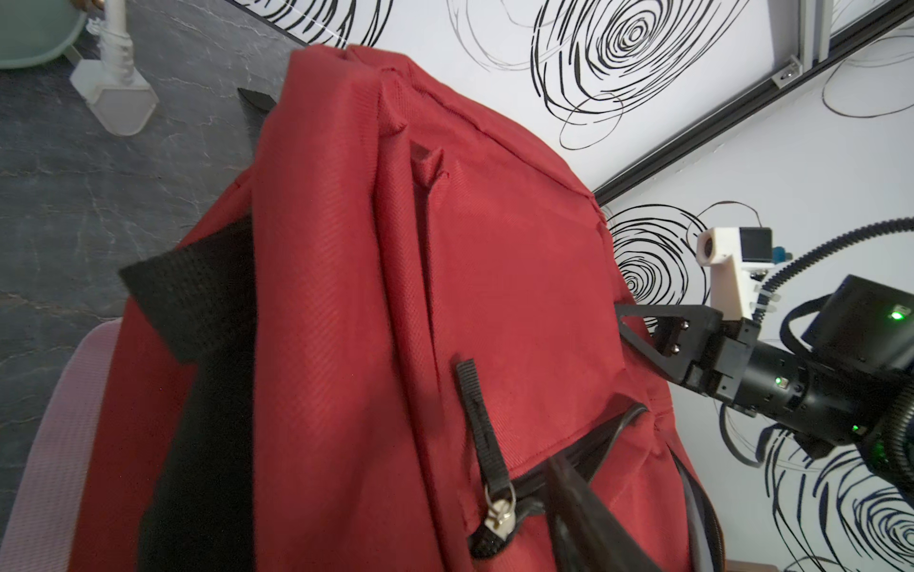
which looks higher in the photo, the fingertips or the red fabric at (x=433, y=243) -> The red fabric at (x=433, y=243).
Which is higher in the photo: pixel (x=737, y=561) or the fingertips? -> The fingertips.
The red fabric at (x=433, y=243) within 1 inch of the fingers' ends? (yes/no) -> No.
